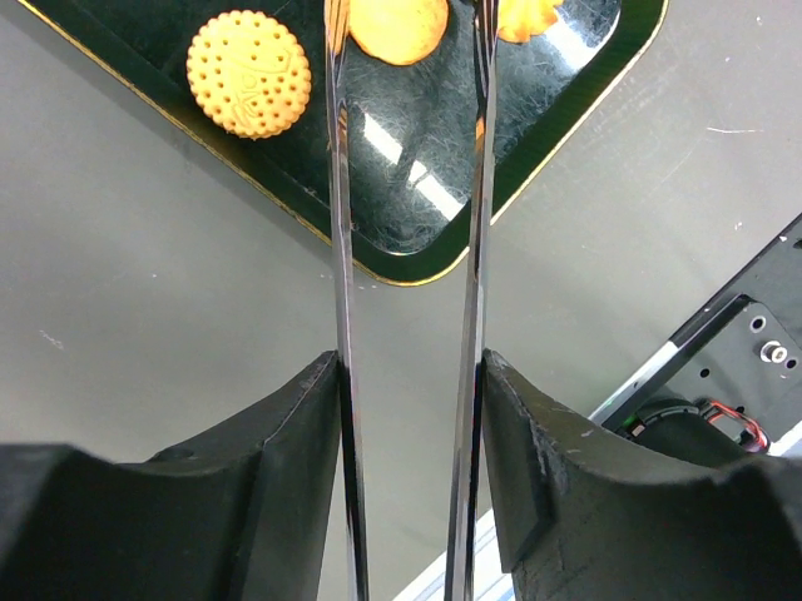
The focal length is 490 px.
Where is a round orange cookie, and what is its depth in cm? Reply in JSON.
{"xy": [399, 31], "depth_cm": 19.1}
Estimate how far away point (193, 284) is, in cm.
23.4
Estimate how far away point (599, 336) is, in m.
0.276
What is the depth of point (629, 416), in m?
0.290
